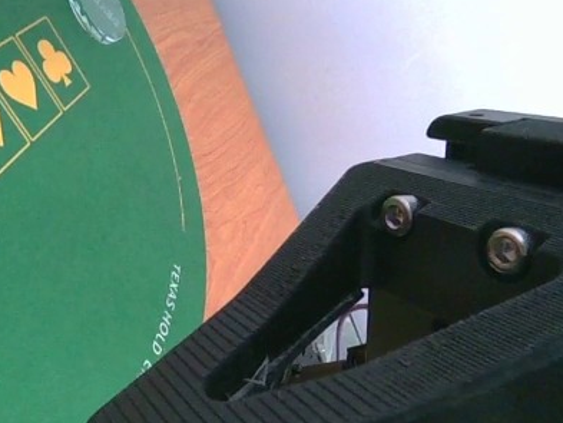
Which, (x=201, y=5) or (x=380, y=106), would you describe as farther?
(x=380, y=106)

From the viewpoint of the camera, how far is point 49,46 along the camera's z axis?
14.85 inches

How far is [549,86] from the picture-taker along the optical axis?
2.337 feet

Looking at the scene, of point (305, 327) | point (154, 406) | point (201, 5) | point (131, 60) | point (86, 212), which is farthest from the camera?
point (201, 5)

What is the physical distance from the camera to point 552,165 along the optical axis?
9.8 centimetres

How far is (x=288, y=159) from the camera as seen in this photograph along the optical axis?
2.701ft

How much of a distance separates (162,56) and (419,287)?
48.8 cm

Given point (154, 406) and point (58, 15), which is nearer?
point (154, 406)

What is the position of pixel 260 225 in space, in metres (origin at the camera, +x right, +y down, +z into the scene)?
(-0.026, 0.017, 0.659)

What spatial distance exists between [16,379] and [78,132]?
17.6 cm

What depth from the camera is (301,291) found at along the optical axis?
88 mm

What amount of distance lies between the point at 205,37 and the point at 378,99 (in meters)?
0.248

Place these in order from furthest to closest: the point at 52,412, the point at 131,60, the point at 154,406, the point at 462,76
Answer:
the point at 462,76 → the point at 131,60 → the point at 52,412 → the point at 154,406

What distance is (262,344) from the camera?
8.1cm

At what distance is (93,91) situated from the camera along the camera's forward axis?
412 mm

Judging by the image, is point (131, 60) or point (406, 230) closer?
point (406, 230)

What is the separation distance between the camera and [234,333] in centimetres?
7.9

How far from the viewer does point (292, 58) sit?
764mm

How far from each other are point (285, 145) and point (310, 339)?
733 mm

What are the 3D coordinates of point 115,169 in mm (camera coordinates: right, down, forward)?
(-123, -31, 411)

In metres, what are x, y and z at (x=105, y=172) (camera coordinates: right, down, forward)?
(-0.127, -0.028, 0.398)

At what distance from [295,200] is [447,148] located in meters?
0.726

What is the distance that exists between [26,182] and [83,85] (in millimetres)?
111
